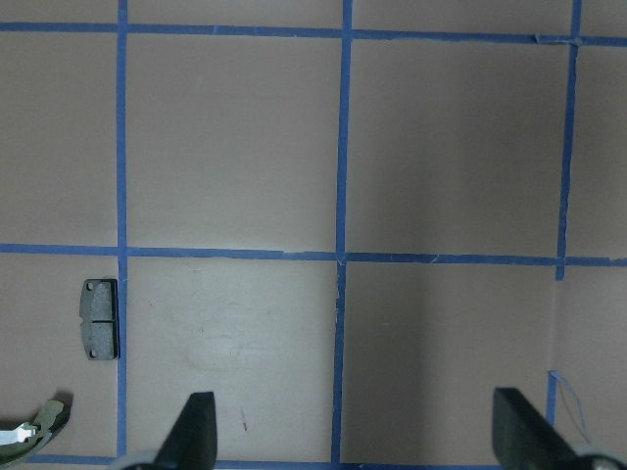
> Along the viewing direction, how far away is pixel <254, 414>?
Approx. 509 mm
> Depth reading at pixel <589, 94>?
Approx. 490 mm
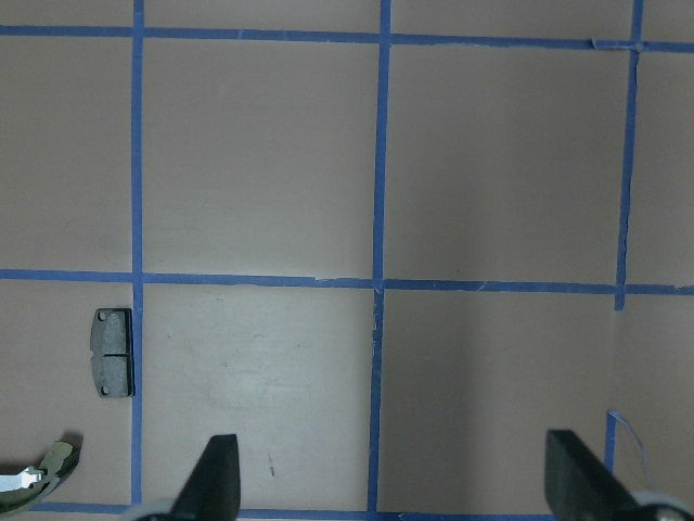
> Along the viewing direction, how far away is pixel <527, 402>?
Approx. 509 mm
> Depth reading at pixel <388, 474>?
Approx. 512 mm
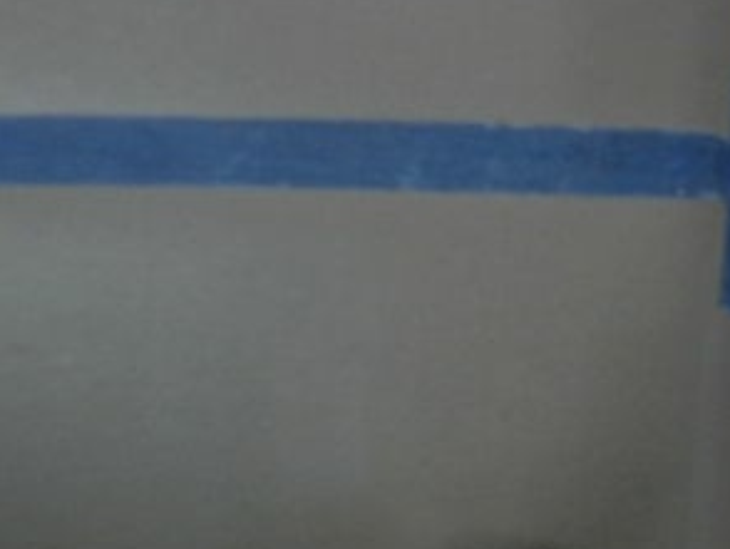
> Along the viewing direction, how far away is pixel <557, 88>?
Approx. 172 mm
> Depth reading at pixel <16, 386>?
Approx. 171 mm
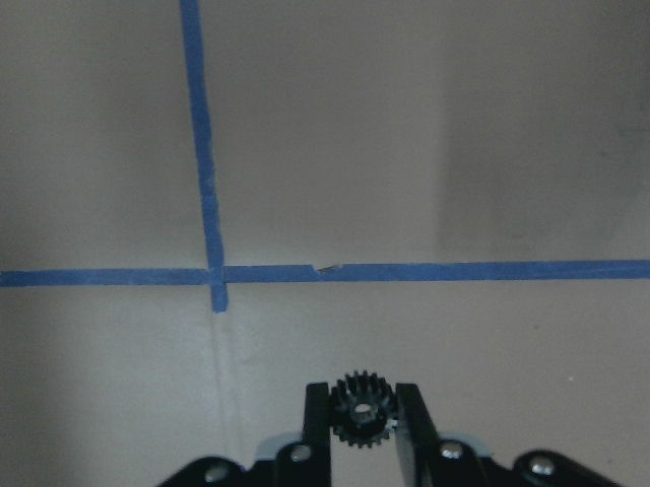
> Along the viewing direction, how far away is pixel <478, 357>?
Approx. 259 mm
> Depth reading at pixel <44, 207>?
Approx. 270 mm
